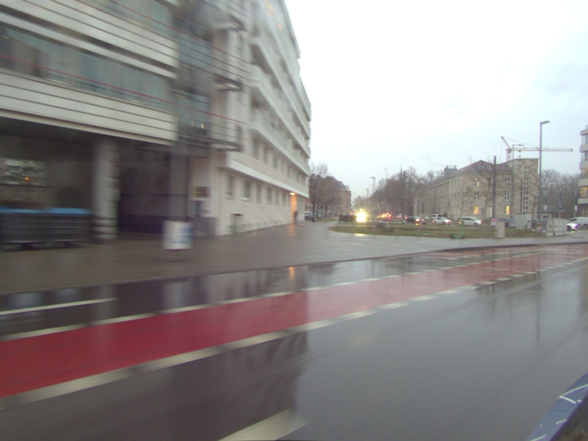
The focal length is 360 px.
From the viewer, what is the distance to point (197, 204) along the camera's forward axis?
20.6 m

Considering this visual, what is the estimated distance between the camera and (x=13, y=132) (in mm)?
14200

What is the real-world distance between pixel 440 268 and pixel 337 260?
11.4ft

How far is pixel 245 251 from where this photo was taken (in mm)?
14111

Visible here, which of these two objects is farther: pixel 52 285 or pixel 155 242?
pixel 155 242

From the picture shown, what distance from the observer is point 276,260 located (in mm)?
12589

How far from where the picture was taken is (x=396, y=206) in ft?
223

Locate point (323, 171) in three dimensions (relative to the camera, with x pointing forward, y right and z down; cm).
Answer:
(7495, 607, -969)

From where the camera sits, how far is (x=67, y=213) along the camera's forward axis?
12.6 meters

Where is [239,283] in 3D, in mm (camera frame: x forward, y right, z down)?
(24291, -3703, 4044)

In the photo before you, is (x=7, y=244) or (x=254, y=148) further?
(x=254, y=148)

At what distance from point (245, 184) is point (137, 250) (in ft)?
46.7

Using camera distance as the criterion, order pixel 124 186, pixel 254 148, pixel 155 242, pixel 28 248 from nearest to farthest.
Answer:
pixel 28 248, pixel 155 242, pixel 124 186, pixel 254 148

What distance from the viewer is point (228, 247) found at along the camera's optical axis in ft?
49.3

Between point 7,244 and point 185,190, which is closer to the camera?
point 7,244

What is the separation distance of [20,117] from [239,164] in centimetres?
1192

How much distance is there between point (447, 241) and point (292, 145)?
2482cm

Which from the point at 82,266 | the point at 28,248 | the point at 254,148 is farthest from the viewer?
the point at 254,148

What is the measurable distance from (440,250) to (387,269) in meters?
7.86

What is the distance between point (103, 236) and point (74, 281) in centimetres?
755

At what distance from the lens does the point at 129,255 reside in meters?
11.9

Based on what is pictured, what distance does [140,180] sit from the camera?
70.5 ft

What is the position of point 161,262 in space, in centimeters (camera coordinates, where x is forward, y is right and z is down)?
(1077, -397, 120)
